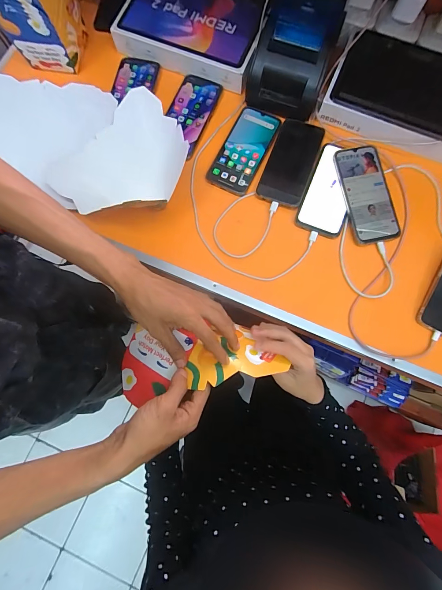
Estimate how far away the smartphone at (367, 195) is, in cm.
50.3
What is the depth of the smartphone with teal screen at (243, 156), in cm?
53.8
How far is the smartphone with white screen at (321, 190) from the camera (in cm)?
50.9
